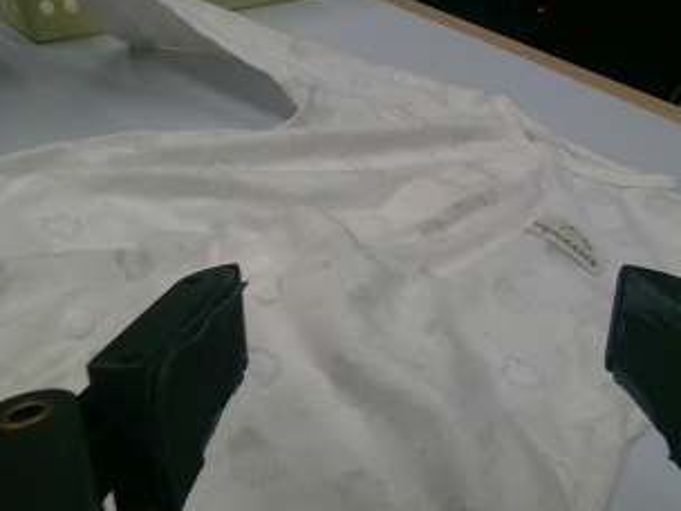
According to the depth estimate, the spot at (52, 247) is 20.2 centimeters from the camera.
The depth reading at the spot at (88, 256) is 19.4 centimeters.
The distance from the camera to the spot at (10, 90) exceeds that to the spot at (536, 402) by 13.5 centimeters.
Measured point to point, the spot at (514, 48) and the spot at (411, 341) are 43.8 centimeters apart.
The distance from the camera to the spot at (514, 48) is 50.2 centimeters.
